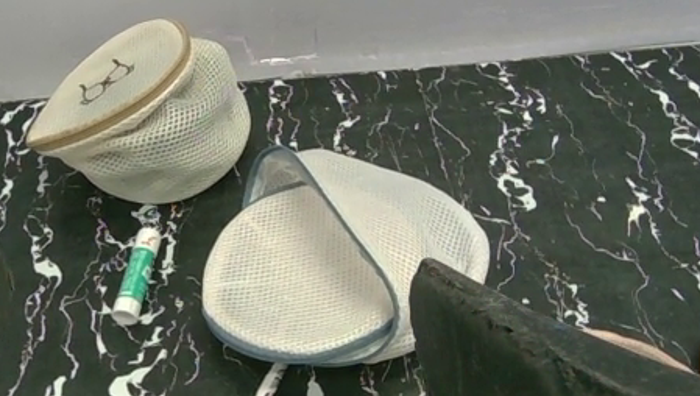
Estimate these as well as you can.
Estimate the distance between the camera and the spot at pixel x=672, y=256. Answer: From the lens, the spot at pixel x=672, y=256 is about 541 mm away.
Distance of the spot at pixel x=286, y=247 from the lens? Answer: Along the camera's viewing axis, the spot at pixel x=286, y=247 is 489 mm out.
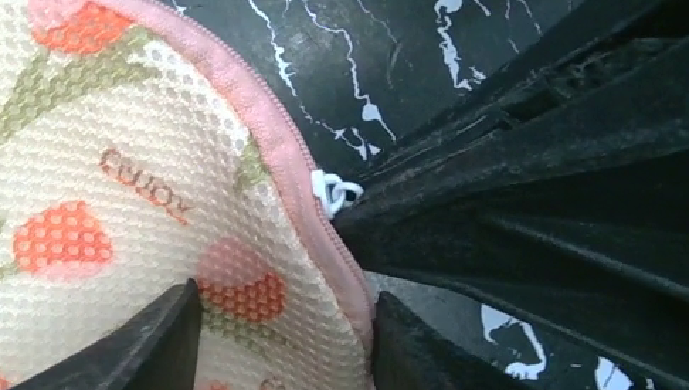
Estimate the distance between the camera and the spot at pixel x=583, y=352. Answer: From the lens, the spot at pixel x=583, y=352 is about 265 mm away.
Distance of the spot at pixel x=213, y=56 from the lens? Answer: Along the camera's viewing axis, the spot at pixel x=213, y=56 is 125 mm out.
